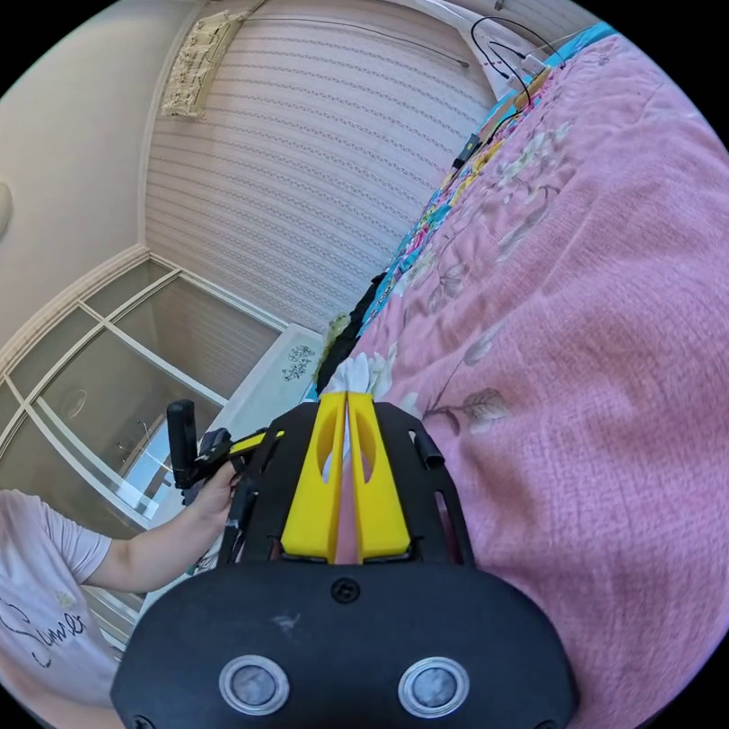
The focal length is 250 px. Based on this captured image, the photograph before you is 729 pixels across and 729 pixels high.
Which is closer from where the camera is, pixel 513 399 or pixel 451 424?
pixel 513 399

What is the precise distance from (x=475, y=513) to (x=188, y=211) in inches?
92.24

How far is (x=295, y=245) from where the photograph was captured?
1.57 m

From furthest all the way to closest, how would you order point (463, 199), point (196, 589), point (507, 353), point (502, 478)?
point (463, 199)
point (507, 353)
point (502, 478)
point (196, 589)

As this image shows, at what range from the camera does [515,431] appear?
6.7 cm

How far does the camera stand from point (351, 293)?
5.620 feet

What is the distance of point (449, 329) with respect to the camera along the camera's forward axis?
17.4 cm

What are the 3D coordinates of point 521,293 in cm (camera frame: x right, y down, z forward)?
(7.4, -3.5, 10.5)

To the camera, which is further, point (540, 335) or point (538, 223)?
point (538, 223)

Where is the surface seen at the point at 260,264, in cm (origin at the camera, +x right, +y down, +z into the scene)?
(-75.1, -75.8, 170.0)

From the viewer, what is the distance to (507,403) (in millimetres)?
77

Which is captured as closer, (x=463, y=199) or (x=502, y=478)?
(x=502, y=478)

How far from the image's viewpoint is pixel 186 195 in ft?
4.53

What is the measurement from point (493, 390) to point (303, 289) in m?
1.84

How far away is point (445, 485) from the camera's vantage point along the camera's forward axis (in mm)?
71

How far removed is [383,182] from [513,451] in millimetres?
1569

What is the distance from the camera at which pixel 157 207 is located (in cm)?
144.9

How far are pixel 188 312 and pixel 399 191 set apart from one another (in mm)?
1766

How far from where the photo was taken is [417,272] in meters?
0.36

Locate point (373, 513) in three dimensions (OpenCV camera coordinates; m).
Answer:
(0.003, 0.041, 0.062)

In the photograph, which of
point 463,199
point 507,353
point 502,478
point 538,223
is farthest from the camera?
point 463,199

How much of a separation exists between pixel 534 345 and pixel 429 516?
0.219 ft

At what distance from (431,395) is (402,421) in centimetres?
4.4
